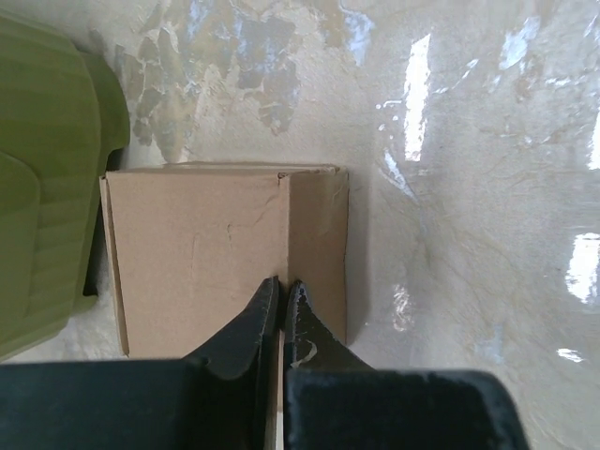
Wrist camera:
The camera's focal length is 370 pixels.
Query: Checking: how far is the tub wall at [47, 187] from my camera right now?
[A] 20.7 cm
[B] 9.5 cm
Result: [A]
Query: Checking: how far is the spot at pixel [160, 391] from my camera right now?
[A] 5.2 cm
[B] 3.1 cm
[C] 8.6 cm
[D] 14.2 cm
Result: [B]
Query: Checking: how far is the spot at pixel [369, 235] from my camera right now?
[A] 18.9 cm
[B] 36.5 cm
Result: [A]
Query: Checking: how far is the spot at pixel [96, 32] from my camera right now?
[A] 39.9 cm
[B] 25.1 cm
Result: [B]
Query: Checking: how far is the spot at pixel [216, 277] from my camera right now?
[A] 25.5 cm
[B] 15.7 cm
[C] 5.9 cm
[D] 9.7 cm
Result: [B]
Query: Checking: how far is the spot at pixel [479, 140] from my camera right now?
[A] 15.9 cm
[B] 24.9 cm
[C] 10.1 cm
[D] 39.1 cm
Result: [A]
